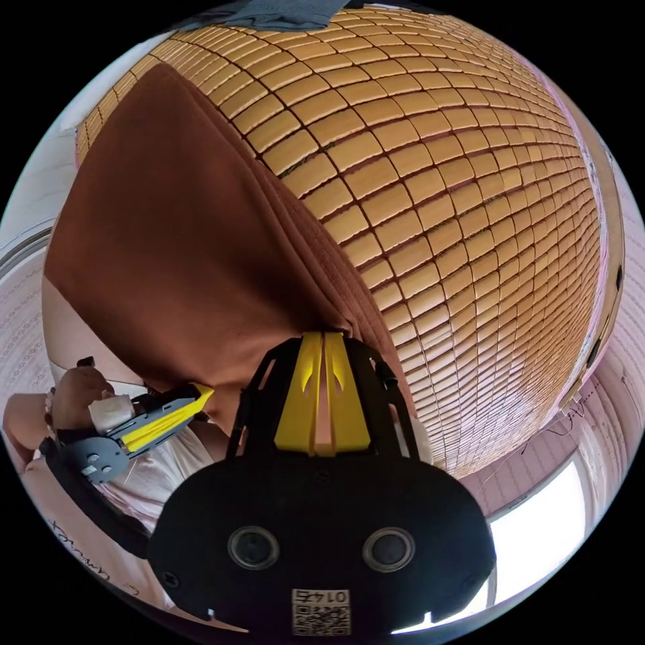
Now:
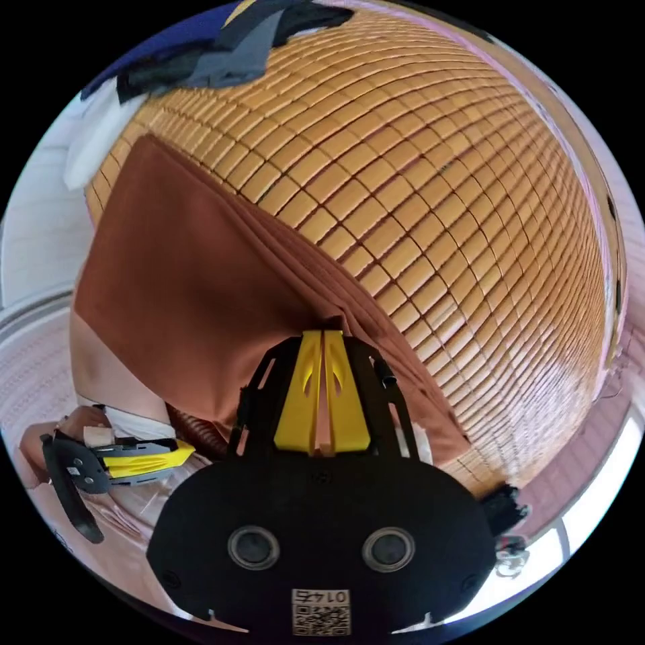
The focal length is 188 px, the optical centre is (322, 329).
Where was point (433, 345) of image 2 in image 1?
[415, 349]
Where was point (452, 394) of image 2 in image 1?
[418, 390]
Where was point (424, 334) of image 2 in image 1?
[409, 336]
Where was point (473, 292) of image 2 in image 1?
[468, 309]
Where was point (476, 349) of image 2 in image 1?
[451, 361]
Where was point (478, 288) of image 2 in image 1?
[473, 308]
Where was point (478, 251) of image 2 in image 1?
[486, 271]
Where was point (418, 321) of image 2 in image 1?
[408, 324]
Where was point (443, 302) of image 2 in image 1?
[437, 312]
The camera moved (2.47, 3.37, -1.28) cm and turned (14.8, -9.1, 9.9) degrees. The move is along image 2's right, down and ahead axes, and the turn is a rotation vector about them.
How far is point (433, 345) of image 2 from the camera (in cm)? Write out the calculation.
Match in image 1: (415, 349)
Lens distortion: too large to triangulate
Depth ~ 20.1 cm
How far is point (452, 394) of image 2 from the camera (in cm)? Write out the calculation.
Match in image 1: (418, 390)
Lens distortion: too large to triangulate
Depth ~ 22.2 cm
